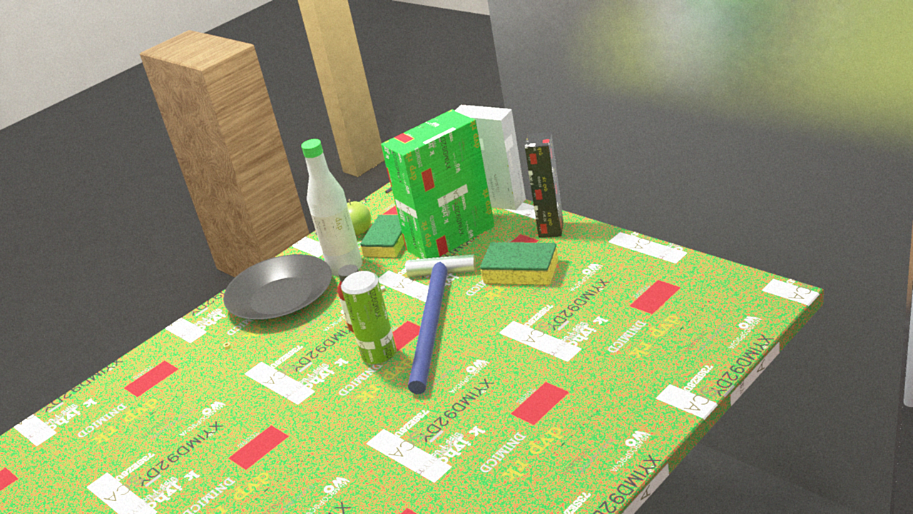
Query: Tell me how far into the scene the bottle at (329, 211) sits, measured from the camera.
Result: 165 cm
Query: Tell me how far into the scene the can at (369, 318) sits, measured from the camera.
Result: 145 cm
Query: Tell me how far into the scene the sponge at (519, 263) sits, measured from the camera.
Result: 159 cm
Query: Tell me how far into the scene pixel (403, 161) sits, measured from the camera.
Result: 160 cm
